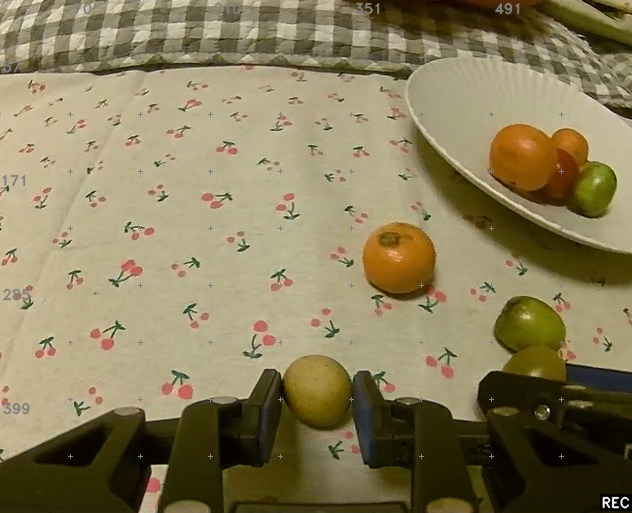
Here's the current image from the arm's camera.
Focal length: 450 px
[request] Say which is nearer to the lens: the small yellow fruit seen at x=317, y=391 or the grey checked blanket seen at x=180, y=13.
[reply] Closer: the small yellow fruit
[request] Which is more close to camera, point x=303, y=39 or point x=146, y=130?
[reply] Looks like point x=146, y=130.
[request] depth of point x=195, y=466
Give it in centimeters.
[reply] Maybe 7.3 centimetres.
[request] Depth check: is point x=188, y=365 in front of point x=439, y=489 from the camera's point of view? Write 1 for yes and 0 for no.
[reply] 0
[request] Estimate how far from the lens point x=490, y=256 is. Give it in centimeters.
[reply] I'd estimate 23.6 centimetres.
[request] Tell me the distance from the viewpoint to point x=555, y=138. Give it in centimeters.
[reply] Approximately 27.7 centimetres.
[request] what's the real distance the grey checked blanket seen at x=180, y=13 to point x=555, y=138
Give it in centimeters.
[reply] Looks like 31.4 centimetres.
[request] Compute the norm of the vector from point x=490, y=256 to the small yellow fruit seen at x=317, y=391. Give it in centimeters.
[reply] My estimate is 13.8 centimetres.
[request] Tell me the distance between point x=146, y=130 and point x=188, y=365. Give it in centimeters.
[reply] About 18.2 centimetres.
